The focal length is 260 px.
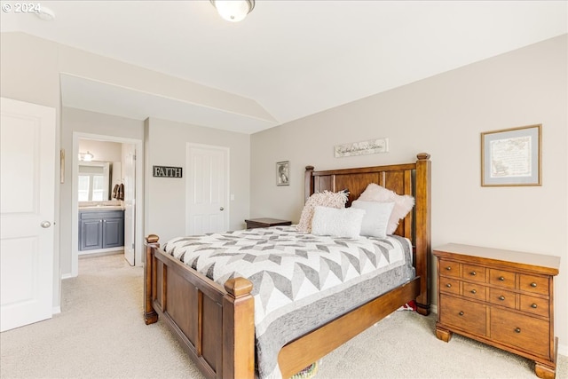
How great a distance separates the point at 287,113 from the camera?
14.0 feet

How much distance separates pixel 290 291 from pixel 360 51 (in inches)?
99.0

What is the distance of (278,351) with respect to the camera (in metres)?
1.38

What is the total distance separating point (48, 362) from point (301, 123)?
150 inches

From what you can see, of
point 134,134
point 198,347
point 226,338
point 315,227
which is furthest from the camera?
point 134,134

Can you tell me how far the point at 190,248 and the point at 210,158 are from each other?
119 inches

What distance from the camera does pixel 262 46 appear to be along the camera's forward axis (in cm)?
270

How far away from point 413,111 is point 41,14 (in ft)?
11.7

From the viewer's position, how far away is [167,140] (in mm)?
4289

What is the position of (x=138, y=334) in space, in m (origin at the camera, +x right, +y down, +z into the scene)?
(-1.25, 1.24, 2.27)

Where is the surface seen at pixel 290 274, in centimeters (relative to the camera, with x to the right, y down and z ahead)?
(4, 51, 157)

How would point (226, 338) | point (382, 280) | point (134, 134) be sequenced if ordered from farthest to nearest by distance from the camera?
point (134, 134) → point (382, 280) → point (226, 338)

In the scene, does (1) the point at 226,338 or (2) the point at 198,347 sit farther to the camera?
(2) the point at 198,347

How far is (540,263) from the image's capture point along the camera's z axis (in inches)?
71.4

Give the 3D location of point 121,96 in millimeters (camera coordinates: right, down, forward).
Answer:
(-1993, -1140, 3234)

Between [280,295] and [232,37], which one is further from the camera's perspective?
[232,37]

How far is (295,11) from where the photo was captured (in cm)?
219

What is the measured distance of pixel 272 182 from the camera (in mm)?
4797

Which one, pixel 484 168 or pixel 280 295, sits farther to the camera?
pixel 484 168

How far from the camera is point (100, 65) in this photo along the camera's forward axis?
282 cm

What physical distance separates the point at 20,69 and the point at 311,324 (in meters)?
3.37

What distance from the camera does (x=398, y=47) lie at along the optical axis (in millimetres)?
2596

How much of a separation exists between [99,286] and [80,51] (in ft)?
9.16
